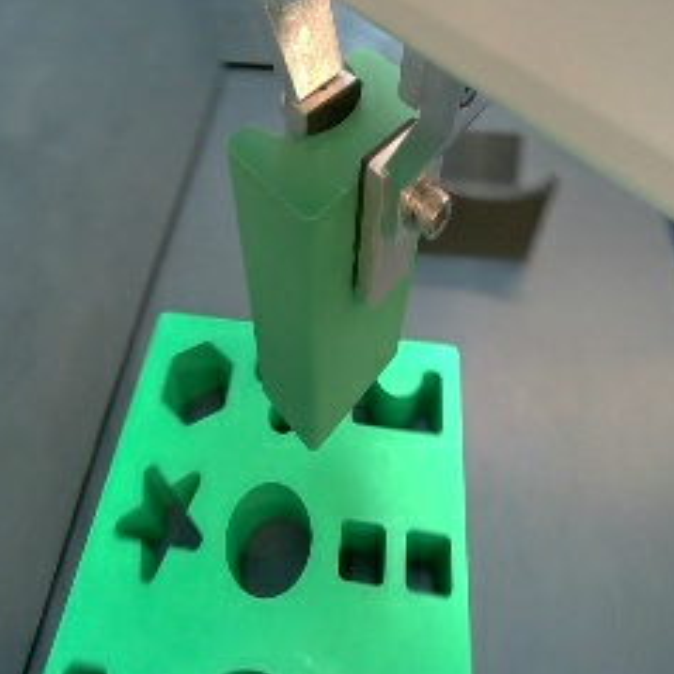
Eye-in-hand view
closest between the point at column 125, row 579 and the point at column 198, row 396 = the point at column 125, row 579
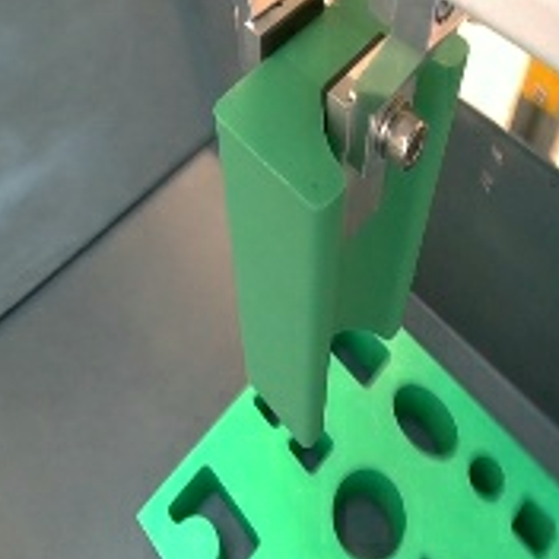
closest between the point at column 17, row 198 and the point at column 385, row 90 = the point at column 385, row 90
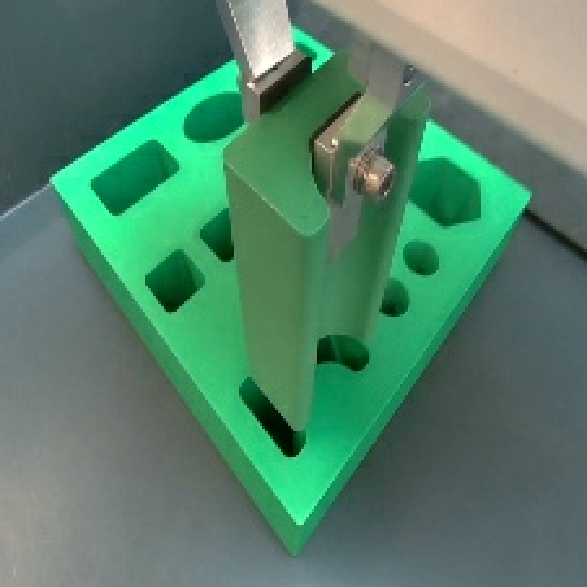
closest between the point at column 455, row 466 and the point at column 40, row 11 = the point at column 455, row 466
